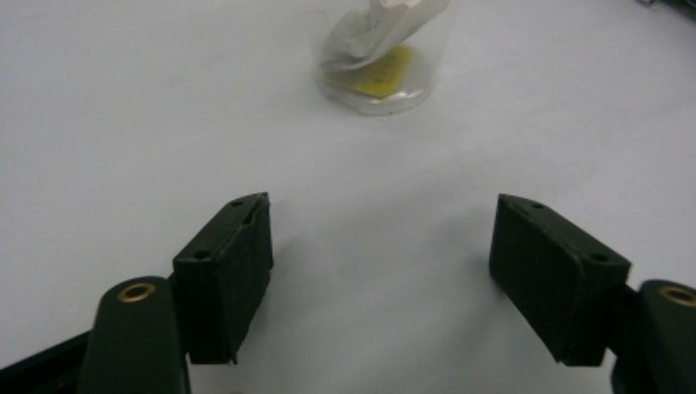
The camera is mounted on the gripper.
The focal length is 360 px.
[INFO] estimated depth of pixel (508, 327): 4.0 inches
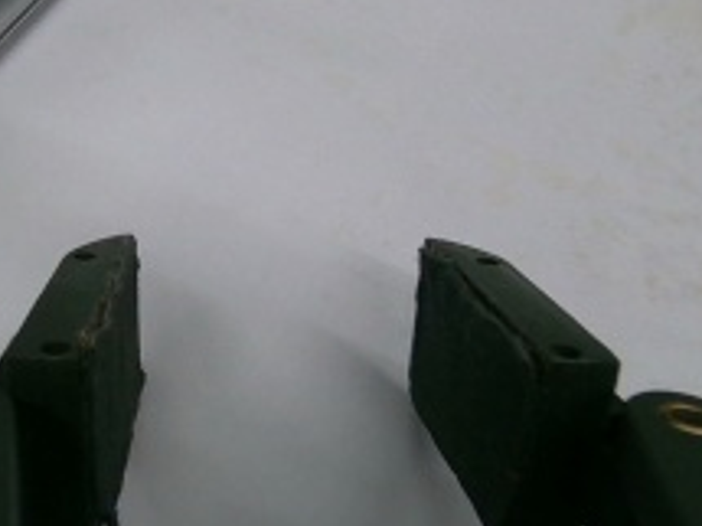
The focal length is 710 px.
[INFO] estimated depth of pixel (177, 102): 5.5 inches
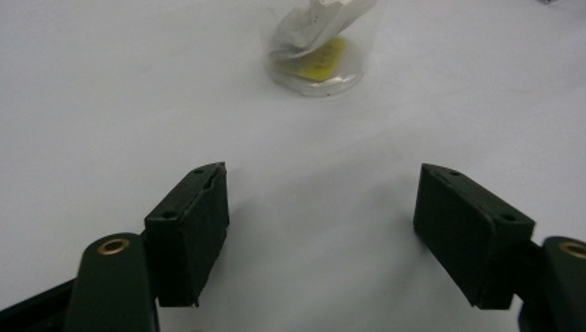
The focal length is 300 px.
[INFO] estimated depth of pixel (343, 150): 4.9 inches
